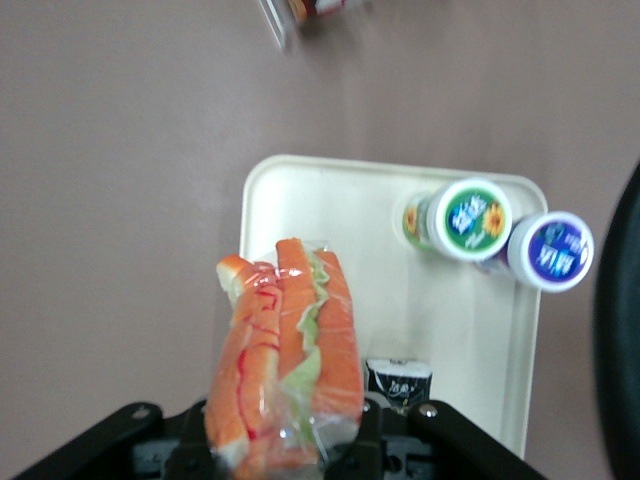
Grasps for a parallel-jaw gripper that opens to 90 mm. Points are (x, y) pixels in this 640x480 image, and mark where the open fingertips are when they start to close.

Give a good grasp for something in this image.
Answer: [[453, 168], [455, 270]]

